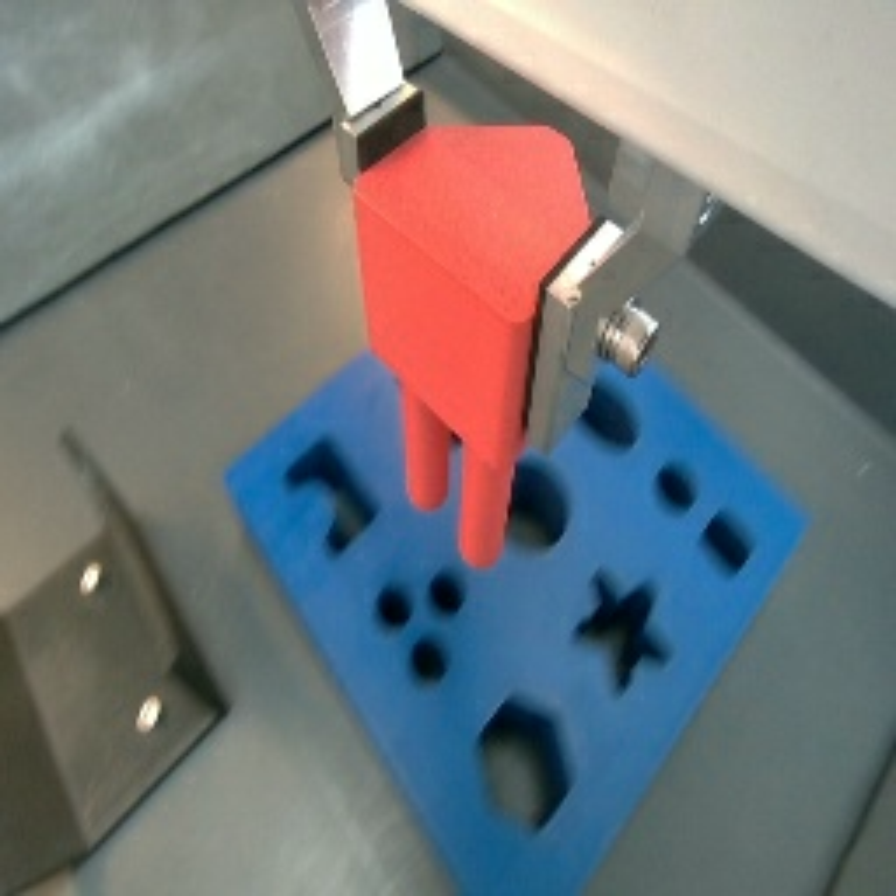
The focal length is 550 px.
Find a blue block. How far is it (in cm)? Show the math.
Position in the image: (561, 677)
Edge pixels: (346, 697), (742, 460)
Apparent size = sqrt((742 - 346)^2 + (697 - 460)^2) = 462 px
Actual size: about 23.4 cm
Depth = focal length * actual size / apparent size = 550 * 23.4 / 462 = 27.9 cm
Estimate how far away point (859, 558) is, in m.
0.336
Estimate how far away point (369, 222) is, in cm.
12.7
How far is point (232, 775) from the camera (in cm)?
28.1
